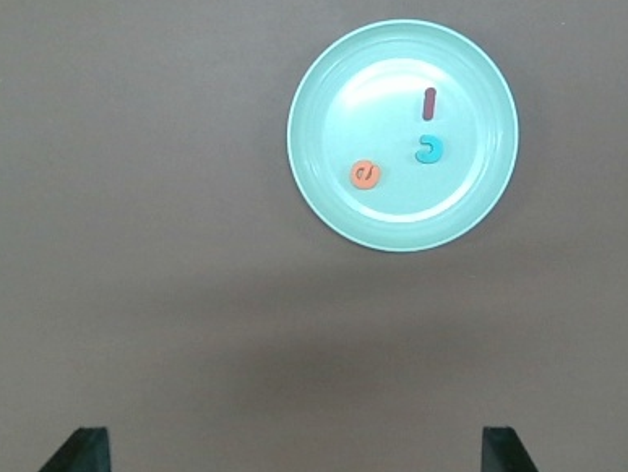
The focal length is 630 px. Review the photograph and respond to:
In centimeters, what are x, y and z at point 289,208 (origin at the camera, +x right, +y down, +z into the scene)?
(-2.1, -2.5, 56.7)

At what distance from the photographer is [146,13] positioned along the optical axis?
0.545 m

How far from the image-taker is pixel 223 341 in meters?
0.588

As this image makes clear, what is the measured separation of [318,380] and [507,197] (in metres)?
0.241

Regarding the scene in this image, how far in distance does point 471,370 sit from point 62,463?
497 mm

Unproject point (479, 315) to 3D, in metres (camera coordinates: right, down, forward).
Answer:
(0.153, 0.073, 0.577)

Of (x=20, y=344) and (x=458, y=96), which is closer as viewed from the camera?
(x=458, y=96)

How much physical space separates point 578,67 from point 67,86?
0.453 meters

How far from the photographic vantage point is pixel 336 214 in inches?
21.69

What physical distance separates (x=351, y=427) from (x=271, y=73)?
0.333 meters

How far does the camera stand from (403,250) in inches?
21.63

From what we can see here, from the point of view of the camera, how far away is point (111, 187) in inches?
22.44

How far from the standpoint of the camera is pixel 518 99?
1.790 ft

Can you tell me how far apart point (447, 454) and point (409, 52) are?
1.223 ft

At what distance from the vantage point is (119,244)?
0.578 meters

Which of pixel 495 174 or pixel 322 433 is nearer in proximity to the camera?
pixel 495 174

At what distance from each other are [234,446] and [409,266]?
23.7cm

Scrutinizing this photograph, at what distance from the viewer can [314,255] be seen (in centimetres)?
57.3

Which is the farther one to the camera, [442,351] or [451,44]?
[442,351]

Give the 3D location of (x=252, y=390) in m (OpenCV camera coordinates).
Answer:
(-0.057, 0.143, 0.595)

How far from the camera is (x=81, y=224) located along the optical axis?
57.6cm
